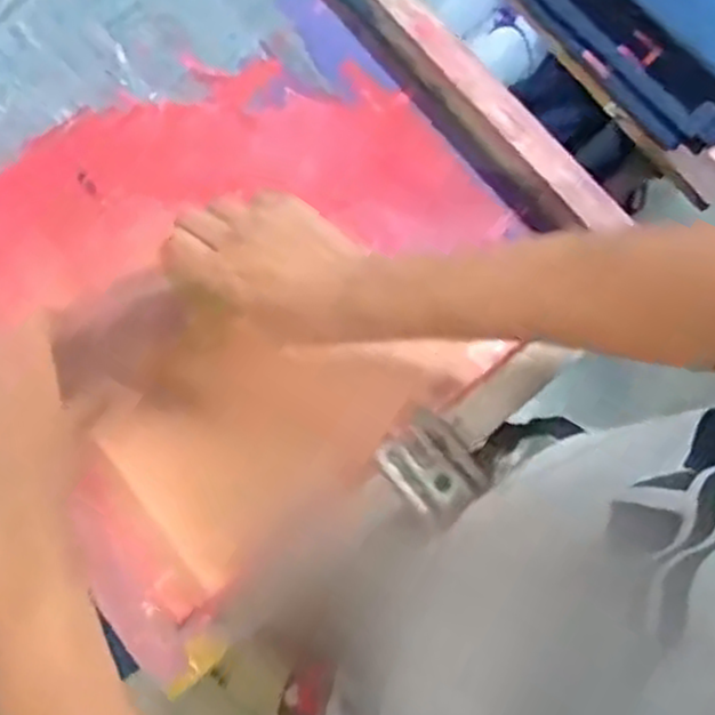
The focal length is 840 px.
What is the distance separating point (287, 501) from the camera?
0.606 meters

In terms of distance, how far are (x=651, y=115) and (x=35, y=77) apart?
49.1 cm

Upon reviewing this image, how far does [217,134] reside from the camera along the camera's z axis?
0.644 metres

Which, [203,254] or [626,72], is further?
[626,72]

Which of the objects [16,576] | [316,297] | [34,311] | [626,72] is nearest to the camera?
[16,576]

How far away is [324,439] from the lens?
2.004 ft

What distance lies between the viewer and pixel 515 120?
0.633m

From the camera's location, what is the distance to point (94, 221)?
61.8cm

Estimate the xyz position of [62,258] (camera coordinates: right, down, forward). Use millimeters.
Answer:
(-222, -75, 613)

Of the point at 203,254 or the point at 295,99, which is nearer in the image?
the point at 203,254

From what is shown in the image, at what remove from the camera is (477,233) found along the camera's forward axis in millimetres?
638

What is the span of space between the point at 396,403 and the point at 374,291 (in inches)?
5.72

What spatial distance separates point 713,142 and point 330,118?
0.304 m

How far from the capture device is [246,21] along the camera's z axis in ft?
2.155

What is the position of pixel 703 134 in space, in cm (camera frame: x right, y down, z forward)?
(27.2, -17.8, 67.5)

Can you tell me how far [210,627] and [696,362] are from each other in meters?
0.336

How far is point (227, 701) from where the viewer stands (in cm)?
147.0

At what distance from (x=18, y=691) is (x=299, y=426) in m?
0.269

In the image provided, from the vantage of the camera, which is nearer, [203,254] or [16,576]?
[16,576]

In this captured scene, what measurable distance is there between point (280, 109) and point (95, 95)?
5.75 inches

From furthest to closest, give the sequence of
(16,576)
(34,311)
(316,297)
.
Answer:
1. (34,311)
2. (316,297)
3. (16,576)

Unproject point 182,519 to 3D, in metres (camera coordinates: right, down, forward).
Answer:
(-0.125, 0.113, 0.593)

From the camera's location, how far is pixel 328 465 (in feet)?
2.005
